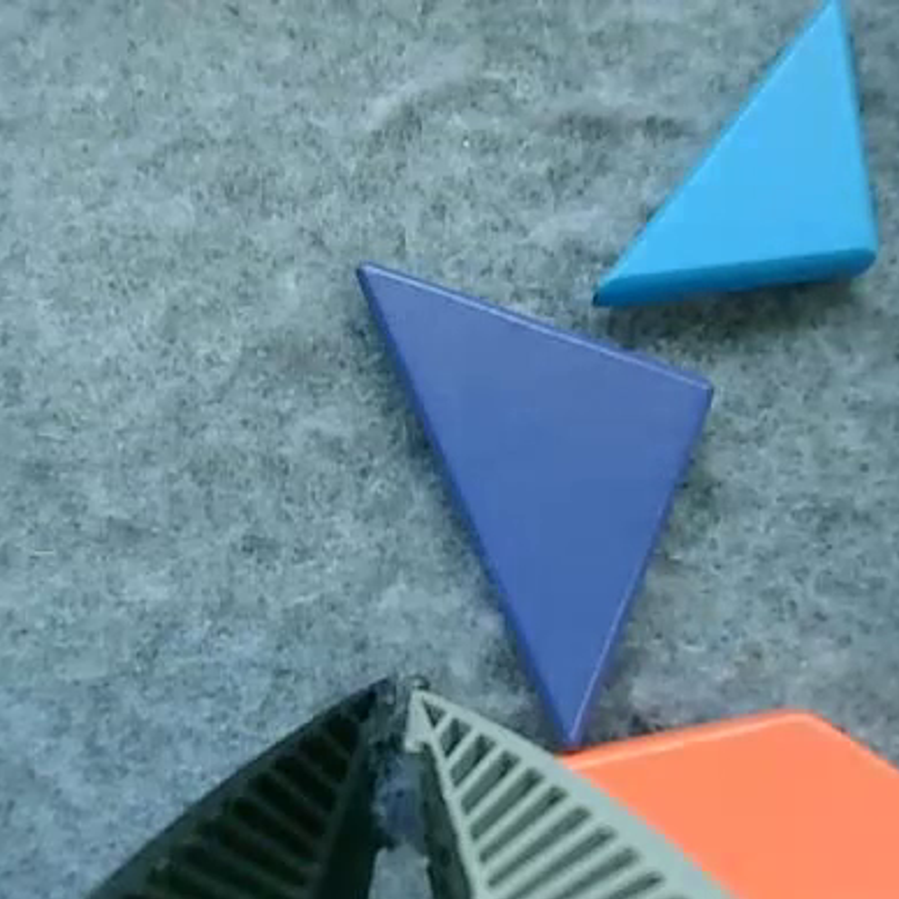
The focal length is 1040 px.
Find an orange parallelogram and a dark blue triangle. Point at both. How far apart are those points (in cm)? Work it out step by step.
Orange parallelogram: at (832, 860), depth ≈ 11.9 cm
Dark blue triangle: at (543, 476), depth ≈ 12.6 cm
Gap across the image ≈ 5.5 cm
Depth gap = 12.6 - 11.9 = 0.7 cm
Distance = √(gap across the image² + depth gap²) = √(5.5² + 0.7²) = 5.5 cm
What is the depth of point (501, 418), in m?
0.127
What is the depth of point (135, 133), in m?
0.144
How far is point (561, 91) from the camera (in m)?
0.139
